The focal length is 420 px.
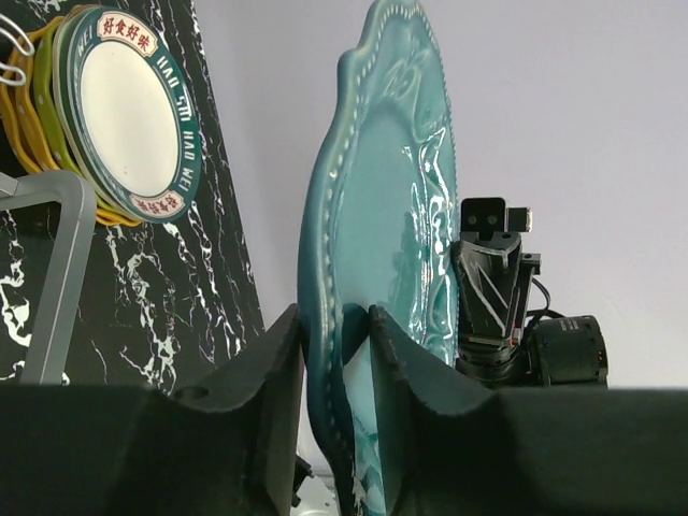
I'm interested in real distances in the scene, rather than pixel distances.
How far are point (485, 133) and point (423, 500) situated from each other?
62.8 centimetres

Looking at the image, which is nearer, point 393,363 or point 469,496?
point 469,496

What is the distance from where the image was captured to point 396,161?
19.1cm

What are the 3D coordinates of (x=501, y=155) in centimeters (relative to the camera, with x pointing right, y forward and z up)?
(23.1, 61.9, 15.8)

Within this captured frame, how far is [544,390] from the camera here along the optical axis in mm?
34

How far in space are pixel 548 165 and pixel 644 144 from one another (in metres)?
0.122

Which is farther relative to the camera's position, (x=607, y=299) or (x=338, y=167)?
(x=607, y=299)

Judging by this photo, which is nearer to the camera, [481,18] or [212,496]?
[212,496]

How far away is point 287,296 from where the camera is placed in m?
0.760

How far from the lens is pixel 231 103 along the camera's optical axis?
2.265ft

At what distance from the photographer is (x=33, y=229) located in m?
0.373

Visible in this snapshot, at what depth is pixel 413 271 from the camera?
0.210 meters

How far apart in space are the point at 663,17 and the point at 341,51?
425 millimetres

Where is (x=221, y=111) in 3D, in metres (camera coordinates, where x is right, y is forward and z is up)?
(-0.206, 0.695, 0.251)

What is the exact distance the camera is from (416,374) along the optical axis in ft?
0.277

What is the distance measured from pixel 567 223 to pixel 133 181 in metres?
0.578

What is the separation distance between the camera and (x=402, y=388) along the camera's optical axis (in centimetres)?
7.5
